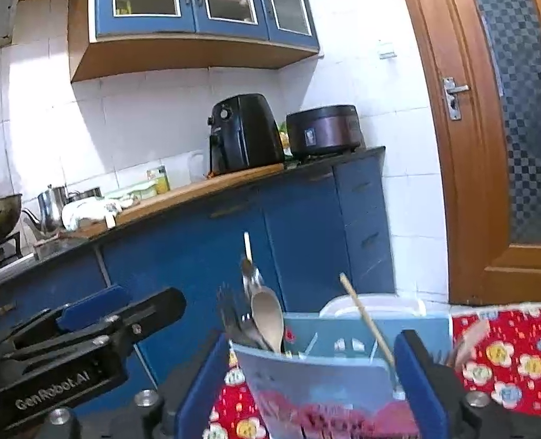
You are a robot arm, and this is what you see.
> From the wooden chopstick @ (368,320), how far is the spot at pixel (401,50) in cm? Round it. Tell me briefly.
Estimated: 137 centimeters.
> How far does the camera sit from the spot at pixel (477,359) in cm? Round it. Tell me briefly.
Close to 32 centimeters.
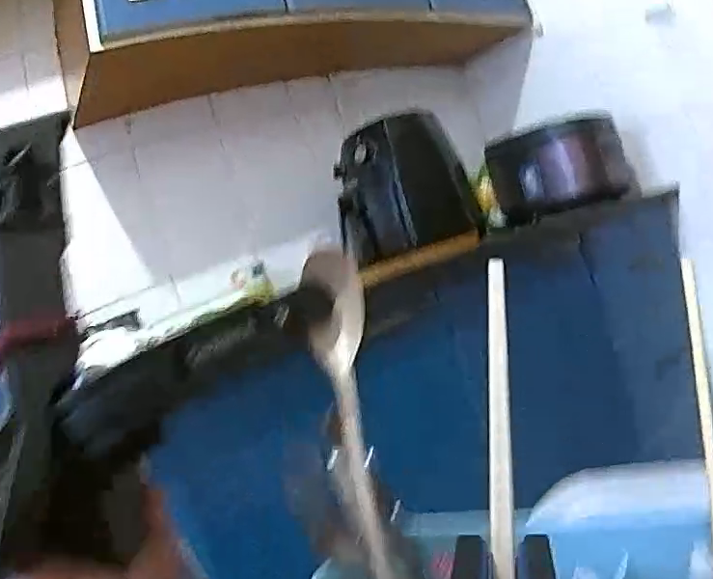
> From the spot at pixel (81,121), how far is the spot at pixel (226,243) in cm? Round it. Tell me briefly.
Estimated: 43 centimeters.
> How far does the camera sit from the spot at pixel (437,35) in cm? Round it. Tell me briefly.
Close to 138 centimeters.
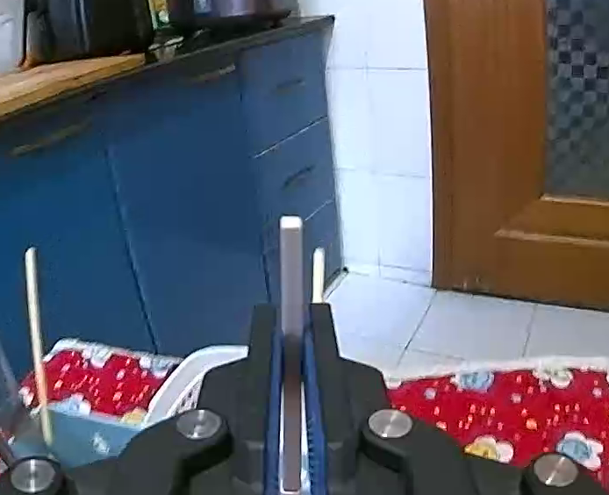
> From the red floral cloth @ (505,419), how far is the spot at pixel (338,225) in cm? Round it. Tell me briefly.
Estimated: 127 centimeters.
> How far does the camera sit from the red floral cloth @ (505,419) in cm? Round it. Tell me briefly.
Close to 41 centimeters.
